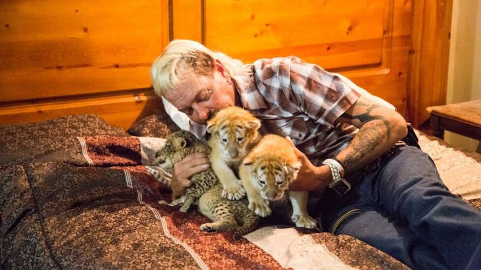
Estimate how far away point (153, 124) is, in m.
2.916
